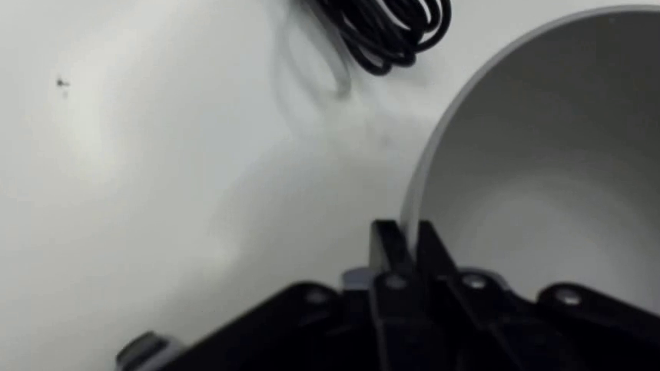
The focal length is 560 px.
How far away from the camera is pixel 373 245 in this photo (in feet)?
0.528

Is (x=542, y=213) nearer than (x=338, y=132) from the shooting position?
Yes

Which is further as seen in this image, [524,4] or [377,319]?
[524,4]

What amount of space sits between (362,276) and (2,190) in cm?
14.3

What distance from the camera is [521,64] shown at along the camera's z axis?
0.185 metres

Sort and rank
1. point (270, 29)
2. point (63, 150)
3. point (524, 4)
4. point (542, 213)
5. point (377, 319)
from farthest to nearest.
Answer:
point (524, 4) > point (270, 29) > point (542, 213) > point (63, 150) > point (377, 319)

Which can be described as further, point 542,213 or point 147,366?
point 542,213

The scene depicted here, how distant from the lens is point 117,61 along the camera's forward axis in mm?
227

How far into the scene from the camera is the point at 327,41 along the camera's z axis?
0.267 m

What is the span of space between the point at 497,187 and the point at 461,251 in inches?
1.17

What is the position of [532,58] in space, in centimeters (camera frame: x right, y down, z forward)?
(6.5, -4.1, 18.6)

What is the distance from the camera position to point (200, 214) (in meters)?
0.228

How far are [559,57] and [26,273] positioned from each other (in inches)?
7.87

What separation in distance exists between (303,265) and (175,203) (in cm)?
6.0

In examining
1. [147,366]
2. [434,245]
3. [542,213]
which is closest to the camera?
[434,245]

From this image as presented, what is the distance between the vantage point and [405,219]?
0.545 ft

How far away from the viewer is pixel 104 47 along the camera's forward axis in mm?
225

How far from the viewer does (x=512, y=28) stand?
0.315 m

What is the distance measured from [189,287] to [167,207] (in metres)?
0.033

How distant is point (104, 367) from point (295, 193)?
0.336ft

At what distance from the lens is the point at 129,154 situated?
8.71 inches

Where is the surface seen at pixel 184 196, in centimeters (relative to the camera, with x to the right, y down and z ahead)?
(-5.9, 0.4, 22.7)

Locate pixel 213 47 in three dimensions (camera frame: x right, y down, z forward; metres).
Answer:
(-0.051, -0.060, 0.244)
